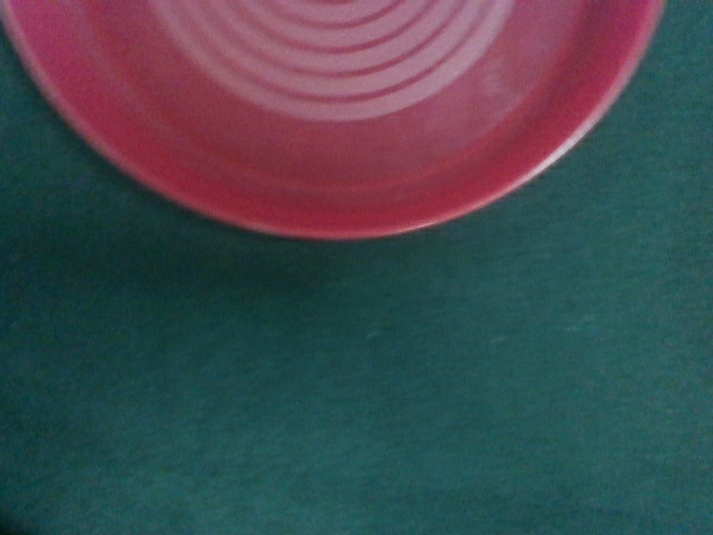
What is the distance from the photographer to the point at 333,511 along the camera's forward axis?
7.90 inches

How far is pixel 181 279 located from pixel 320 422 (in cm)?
5.9

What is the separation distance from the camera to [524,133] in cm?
19.5

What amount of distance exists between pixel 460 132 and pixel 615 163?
0.047m

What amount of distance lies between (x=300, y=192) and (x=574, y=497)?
4.72 inches

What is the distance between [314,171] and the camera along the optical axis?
0.198 m

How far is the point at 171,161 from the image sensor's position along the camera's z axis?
189 mm

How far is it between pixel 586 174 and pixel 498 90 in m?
0.036

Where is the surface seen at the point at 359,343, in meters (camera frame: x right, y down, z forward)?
(0.000, 0.022, 0.201)

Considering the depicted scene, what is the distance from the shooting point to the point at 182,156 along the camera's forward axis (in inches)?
7.60

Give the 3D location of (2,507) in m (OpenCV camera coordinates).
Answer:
(-0.105, 0.071, 0.202)

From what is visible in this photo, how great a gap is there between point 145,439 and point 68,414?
0.94 inches

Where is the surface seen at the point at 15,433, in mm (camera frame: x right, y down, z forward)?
(-101, 49, 202)

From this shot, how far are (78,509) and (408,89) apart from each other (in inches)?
6.19

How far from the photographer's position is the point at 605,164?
0.200 m

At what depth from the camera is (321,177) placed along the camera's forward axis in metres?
0.198

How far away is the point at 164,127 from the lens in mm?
196

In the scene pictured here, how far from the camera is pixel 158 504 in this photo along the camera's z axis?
20.1 cm
